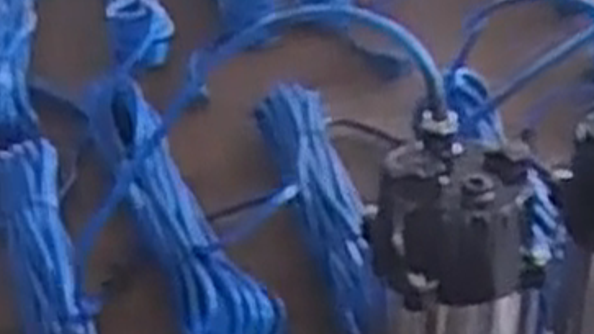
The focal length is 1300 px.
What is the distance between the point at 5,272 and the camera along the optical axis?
3.197ft

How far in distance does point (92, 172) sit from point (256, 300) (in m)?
0.217

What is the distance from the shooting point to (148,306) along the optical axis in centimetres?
98.1

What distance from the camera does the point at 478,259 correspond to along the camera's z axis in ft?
2.252

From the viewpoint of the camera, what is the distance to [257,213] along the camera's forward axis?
1.039m

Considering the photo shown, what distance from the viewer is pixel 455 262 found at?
2.269 ft

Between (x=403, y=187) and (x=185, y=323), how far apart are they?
0.278 metres

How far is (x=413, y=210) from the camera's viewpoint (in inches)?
28.22

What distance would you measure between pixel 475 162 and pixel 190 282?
0.280m

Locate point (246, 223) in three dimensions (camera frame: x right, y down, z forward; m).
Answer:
(-0.041, 0.046, 1.053)

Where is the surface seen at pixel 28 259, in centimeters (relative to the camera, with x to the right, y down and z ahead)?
(-20.1, 7.0, 98.9)

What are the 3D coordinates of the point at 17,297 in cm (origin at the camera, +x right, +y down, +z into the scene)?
(-19.8, 9.3, 93.1)

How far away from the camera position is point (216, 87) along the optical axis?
1190mm

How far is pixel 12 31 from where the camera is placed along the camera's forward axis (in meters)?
1.223

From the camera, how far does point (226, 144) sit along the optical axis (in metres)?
1.225
